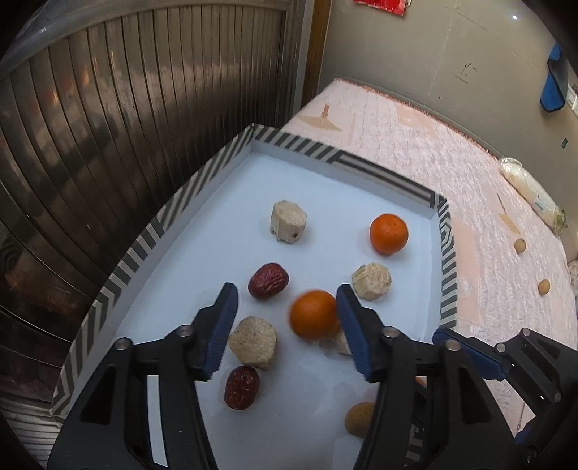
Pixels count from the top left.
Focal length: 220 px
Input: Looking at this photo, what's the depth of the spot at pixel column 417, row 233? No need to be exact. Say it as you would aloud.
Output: twenty centimetres
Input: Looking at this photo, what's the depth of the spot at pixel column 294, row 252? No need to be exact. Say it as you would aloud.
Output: seventeen centimetres
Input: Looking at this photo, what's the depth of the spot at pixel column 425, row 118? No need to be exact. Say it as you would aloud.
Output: forty-two centimetres
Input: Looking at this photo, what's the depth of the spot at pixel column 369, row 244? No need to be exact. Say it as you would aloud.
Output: nineteen centimetres
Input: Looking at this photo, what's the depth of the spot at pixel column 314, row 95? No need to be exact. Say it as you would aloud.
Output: sixty-seven centimetres
